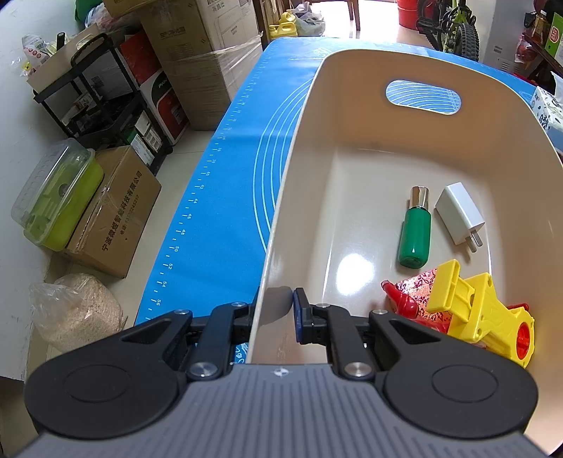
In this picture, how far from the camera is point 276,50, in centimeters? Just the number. 42.5
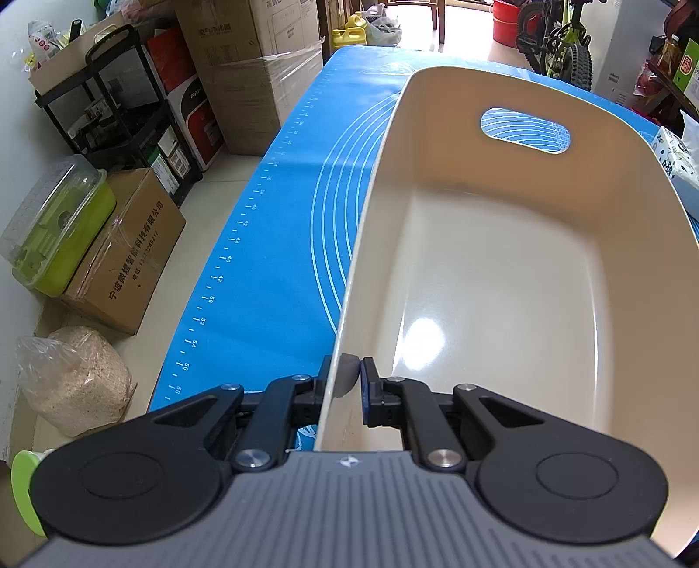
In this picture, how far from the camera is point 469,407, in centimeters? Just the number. 7.6
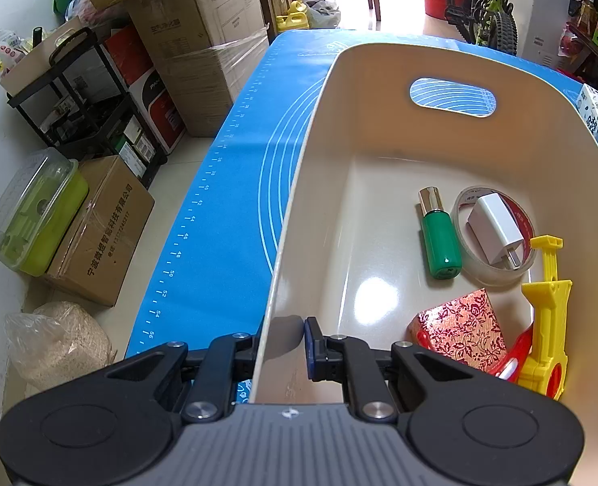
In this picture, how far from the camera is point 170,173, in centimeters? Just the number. 95.7
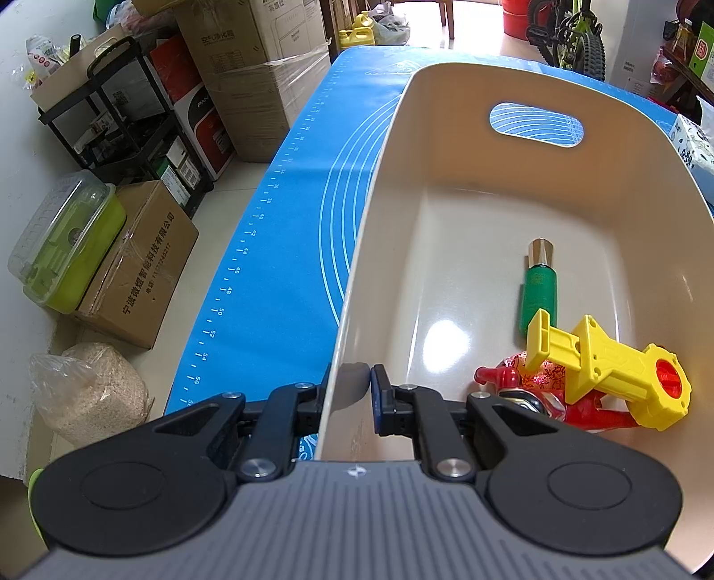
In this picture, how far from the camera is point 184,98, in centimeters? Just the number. 72.7
